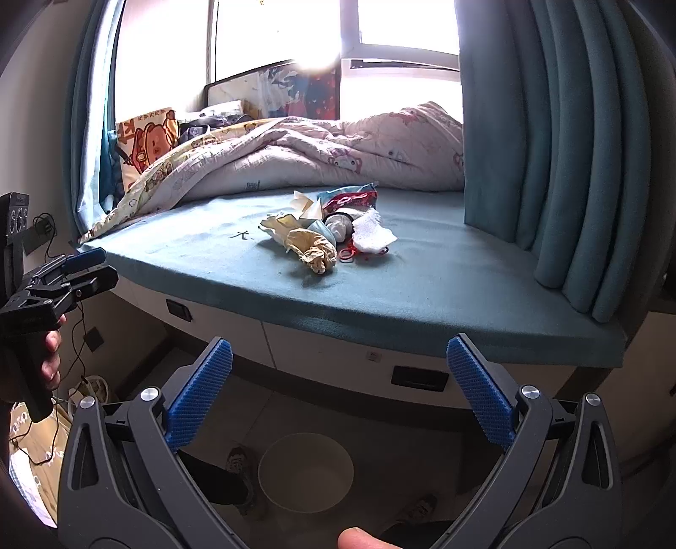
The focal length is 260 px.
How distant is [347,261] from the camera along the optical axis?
0.360 m

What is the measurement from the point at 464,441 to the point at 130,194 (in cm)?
140.7

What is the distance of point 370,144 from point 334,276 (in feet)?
1.695

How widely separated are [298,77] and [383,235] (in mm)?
987

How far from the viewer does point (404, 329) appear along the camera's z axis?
0.253 m

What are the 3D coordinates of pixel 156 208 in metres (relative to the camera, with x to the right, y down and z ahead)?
(-0.579, -0.186, 0.662)

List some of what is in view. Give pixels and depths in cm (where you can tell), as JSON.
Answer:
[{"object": "round white bin", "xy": [305, 471], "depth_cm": 66.3}, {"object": "white tissue", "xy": [372, 235], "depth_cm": 36.9}, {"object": "box", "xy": [34, 444]}]

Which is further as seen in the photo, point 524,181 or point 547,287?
point 524,181

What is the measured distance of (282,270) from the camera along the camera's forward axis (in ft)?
1.128

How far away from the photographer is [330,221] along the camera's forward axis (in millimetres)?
407

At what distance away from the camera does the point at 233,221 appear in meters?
0.525

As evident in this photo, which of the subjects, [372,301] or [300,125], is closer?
[372,301]

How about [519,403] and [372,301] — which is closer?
[519,403]

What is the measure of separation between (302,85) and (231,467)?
1504 millimetres

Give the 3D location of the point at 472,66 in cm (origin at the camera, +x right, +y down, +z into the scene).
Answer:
(22.5, -33.6, 29.6)

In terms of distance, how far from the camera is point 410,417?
79.5 centimetres

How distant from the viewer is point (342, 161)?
71.8 cm

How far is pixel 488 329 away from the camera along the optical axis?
0.752ft
